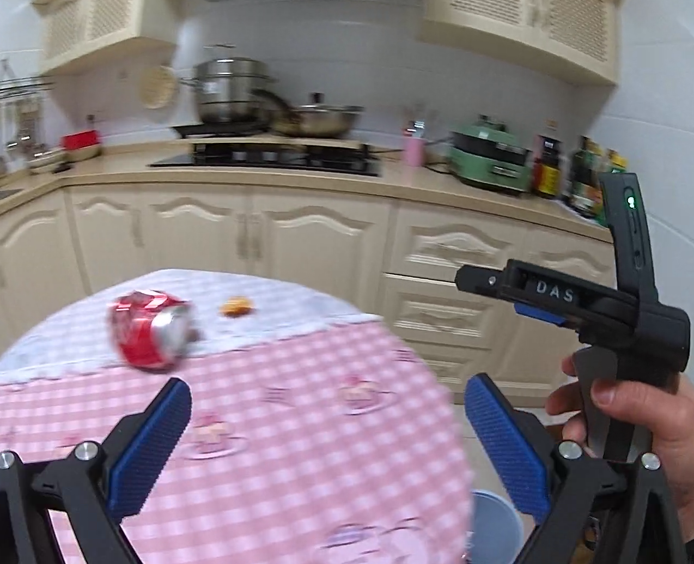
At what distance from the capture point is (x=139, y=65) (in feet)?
3.845

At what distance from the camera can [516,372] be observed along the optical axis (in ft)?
3.580

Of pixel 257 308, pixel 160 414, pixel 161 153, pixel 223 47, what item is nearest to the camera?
pixel 160 414

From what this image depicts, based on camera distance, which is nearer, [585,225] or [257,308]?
[257,308]

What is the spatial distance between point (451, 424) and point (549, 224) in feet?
2.559

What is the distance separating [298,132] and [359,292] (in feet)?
1.743

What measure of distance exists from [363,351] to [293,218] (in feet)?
1.999

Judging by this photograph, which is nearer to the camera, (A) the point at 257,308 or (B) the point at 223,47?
(A) the point at 257,308

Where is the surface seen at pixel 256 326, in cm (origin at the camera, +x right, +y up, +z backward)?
(-11.1, -5.5, -40.2)

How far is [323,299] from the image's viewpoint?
47.2cm

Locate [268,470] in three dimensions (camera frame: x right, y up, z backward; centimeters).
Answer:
(-6.2, -15.3, -23.7)

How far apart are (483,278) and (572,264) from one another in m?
0.909

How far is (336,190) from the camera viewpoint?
2.819 ft

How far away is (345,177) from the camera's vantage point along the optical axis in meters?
0.866

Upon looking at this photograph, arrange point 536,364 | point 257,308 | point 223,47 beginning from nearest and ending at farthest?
point 257,308 → point 223,47 → point 536,364

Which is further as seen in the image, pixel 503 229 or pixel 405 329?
pixel 405 329

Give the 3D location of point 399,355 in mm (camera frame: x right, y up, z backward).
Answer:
(61, -85, -382)

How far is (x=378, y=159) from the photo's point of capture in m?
1.222

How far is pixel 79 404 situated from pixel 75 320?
0.552 ft

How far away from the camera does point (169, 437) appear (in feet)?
0.277

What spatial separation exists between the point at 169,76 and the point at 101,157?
1.757ft

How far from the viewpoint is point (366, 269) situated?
96.1cm

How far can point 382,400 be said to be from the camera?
319 millimetres
